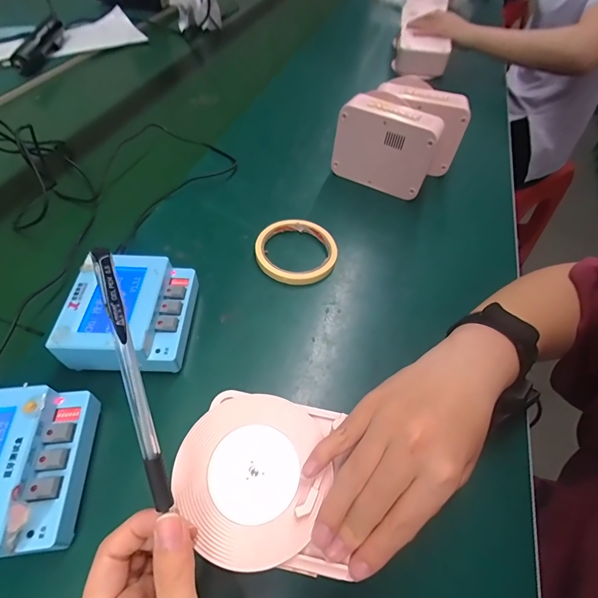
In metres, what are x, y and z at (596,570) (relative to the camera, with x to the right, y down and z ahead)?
(0.182, 0.166, 0.215)

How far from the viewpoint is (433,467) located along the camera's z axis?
7.61 inches

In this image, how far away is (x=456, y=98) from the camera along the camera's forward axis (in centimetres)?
44.6

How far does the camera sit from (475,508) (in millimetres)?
257

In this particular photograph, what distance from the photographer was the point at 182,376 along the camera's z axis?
0.315 metres

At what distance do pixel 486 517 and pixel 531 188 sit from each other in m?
0.968

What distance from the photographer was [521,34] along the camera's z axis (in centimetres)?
65.1

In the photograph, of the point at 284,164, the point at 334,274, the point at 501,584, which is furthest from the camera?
the point at 284,164

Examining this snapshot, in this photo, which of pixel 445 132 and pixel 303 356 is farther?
pixel 445 132

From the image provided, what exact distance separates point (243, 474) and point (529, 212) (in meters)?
1.125

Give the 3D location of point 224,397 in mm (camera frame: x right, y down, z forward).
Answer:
(-55, 73, 263)

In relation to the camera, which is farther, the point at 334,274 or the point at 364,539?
the point at 334,274

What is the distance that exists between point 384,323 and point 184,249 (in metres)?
0.241

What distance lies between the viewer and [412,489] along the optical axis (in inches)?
7.64

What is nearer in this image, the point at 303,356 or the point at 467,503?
the point at 467,503

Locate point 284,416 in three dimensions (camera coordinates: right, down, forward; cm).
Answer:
(-1.0, 8.4, 25.2)

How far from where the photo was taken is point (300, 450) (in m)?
0.240

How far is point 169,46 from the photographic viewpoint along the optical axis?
871mm

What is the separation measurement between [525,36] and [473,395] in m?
0.758

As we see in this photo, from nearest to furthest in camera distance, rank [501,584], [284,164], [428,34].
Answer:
[501,584] < [284,164] < [428,34]

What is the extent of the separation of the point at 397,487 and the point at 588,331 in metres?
0.231

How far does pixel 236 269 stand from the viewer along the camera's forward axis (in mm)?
394

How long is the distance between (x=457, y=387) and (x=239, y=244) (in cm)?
28.3
